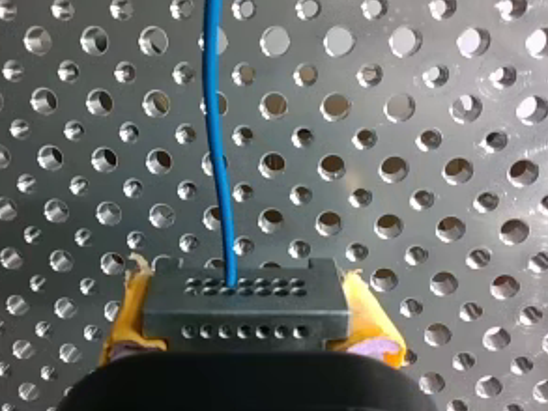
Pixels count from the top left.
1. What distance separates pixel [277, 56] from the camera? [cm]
It's roughly 18.2 cm from the lens.
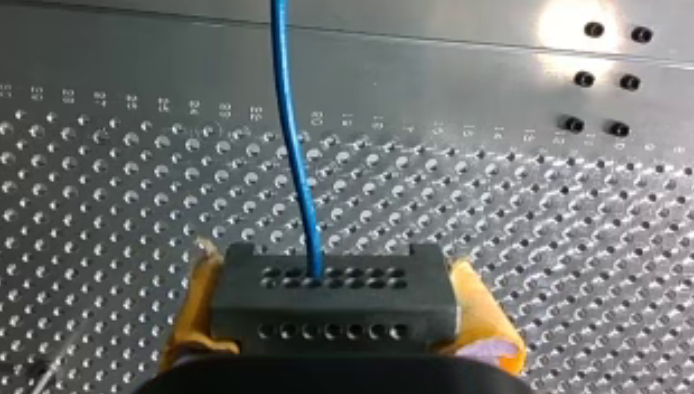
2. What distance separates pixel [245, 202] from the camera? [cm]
It's roughly 45.4 cm from the lens.
